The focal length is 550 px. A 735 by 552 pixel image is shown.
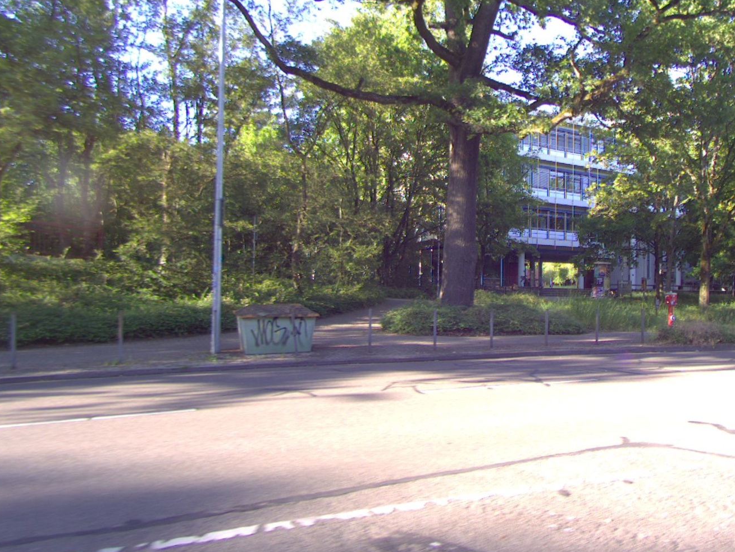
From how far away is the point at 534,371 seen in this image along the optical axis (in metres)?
8.94

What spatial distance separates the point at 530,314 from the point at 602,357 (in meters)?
5.31

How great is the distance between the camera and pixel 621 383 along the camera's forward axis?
7872mm

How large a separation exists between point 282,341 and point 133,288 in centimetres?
700

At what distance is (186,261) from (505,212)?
21283mm

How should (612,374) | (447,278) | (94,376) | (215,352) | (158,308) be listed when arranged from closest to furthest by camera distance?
(612,374) < (94,376) < (215,352) < (158,308) < (447,278)

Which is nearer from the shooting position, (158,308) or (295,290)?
(158,308)

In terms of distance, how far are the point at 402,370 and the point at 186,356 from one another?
434 cm

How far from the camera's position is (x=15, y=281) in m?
16.0

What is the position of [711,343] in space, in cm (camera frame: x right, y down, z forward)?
(931, 178, 1397)

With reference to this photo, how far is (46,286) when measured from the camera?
1567 cm

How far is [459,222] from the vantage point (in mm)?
17097

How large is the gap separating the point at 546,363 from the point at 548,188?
166 ft

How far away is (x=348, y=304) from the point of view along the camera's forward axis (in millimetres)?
19580

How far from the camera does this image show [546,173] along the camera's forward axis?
186 ft

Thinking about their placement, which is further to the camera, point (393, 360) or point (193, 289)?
point (193, 289)

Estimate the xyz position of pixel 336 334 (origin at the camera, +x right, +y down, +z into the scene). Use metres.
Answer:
(-0.76, 1.43, 14.22)

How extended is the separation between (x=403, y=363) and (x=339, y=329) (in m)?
5.09

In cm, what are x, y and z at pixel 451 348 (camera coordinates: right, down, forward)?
(187, 155, 1211)

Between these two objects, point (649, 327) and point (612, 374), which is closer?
point (612, 374)

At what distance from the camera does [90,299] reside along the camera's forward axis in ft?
49.5

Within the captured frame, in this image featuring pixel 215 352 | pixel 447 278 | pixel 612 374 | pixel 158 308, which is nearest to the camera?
pixel 612 374

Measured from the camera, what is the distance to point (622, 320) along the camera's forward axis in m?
17.9
